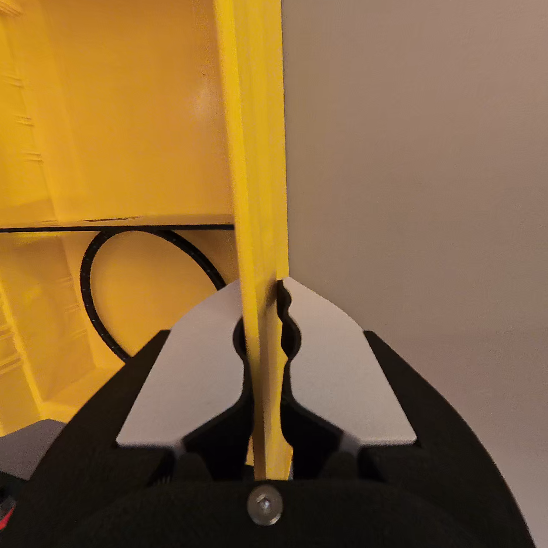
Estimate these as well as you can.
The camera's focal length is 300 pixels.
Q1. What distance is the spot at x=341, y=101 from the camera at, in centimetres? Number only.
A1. 16.2

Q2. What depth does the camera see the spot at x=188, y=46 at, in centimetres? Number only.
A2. 16.8

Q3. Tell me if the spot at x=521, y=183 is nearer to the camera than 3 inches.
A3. No.

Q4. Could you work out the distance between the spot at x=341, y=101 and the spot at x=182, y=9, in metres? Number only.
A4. 0.094

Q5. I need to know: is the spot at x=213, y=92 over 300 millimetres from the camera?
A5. No.

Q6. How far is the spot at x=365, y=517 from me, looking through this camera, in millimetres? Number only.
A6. 46

